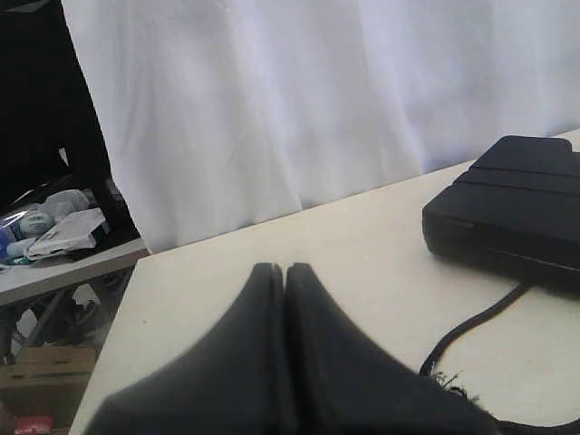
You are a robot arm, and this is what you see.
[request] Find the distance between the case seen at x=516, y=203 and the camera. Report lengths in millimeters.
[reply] ~441 mm
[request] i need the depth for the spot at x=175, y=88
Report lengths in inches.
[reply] ~23.6 in
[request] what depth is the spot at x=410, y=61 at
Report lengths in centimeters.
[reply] ~63.6 cm
